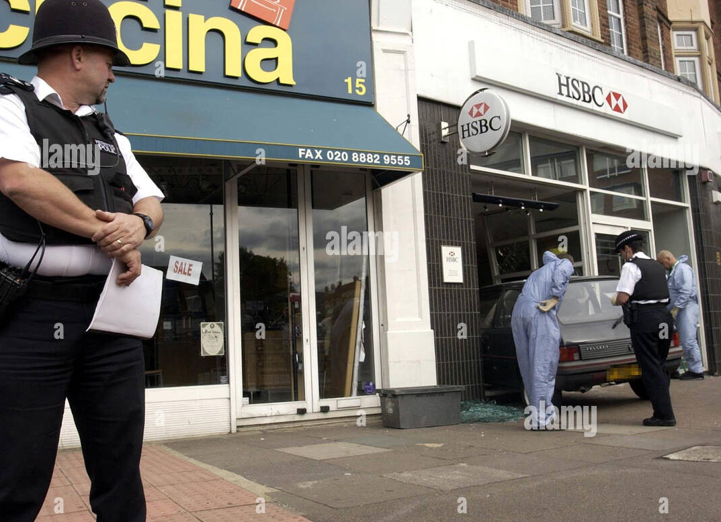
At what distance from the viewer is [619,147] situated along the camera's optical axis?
12951mm

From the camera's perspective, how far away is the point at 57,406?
211 centimetres

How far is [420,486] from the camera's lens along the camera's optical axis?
4.78m

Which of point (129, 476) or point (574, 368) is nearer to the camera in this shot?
point (129, 476)

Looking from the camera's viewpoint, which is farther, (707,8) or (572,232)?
(707,8)

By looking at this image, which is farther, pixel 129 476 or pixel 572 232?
pixel 572 232

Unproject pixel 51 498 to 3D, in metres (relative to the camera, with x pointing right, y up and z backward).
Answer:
(-2.08, -1.60, -4.61)

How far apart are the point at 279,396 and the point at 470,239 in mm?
3436

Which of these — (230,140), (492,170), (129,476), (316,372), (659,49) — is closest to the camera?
(129,476)

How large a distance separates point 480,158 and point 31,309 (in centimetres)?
883

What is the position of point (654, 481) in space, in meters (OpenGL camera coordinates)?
(1.99, -1.49, -4.63)

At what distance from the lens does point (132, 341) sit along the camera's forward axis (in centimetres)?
228

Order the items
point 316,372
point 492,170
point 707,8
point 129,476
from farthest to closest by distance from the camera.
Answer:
point 707,8
point 492,170
point 316,372
point 129,476

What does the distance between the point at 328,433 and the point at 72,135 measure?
5.81 metres

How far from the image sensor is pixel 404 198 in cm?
892

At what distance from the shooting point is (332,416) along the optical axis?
8197mm

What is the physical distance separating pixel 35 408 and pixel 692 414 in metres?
7.64

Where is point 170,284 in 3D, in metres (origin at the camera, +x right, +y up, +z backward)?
(-2.08, -0.26, -7.56)

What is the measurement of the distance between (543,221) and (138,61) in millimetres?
8093

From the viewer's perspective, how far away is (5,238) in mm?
2132

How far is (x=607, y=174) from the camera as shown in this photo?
42.9 feet

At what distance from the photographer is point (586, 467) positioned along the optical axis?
5.19 metres

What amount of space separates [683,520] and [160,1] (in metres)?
6.77
